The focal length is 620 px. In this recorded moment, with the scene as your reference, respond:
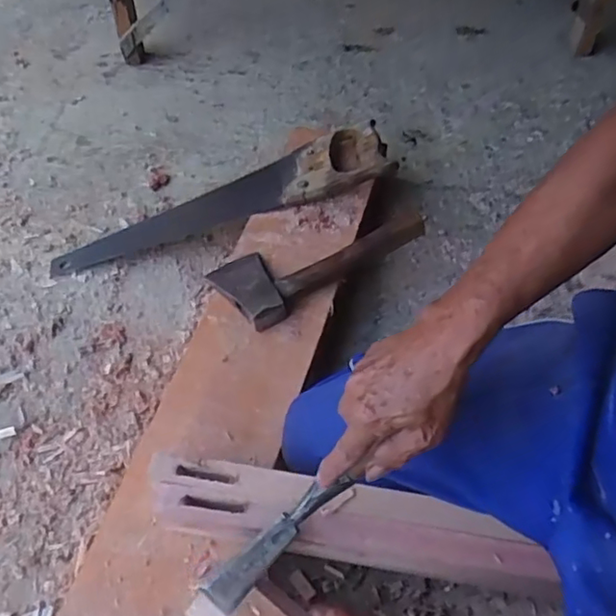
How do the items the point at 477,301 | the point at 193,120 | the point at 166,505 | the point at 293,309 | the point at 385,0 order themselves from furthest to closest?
the point at 385,0 > the point at 193,120 > the point at 293,309 > the point at 166,505 > the point at 477,301

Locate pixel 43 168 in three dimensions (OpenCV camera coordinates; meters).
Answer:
(-0.440, -0.232, 1.032)

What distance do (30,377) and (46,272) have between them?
174 mm

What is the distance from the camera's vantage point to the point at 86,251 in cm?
92.1

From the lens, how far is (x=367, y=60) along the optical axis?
48.26 inches

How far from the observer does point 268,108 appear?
113.2 cm

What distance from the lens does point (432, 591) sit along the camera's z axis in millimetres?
655

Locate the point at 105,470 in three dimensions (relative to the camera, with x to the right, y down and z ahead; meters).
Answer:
(-0.240, 0.192, 0.735)

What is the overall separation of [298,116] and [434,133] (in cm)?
24.6

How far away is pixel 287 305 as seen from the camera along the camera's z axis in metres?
0.782

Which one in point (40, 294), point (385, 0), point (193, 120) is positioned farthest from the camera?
point (385, 0)

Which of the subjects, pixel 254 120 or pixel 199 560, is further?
pixel 254 120

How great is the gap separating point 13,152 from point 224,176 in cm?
36.1

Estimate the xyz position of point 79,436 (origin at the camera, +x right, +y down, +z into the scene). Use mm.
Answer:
(-281, 158, 761)

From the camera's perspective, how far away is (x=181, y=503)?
1.933 ft

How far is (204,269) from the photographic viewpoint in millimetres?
912

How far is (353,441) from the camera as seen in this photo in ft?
1.601

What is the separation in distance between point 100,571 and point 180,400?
195mm

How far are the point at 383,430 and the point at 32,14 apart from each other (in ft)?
4.182

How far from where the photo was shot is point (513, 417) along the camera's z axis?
1.794 feet

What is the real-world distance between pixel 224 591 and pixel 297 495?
108mm

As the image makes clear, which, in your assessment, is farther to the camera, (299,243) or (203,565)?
(299,243)

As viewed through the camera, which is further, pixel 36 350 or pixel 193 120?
pixel 193 120
